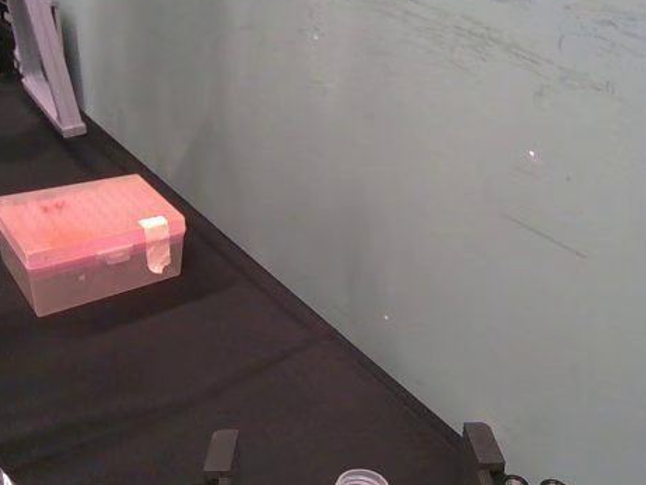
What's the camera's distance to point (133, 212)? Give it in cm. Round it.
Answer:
42
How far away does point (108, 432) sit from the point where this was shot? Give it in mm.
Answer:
321
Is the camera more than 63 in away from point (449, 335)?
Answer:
No
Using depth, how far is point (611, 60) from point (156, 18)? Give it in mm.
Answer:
932
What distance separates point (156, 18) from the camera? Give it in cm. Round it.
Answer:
117
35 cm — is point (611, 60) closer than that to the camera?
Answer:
No
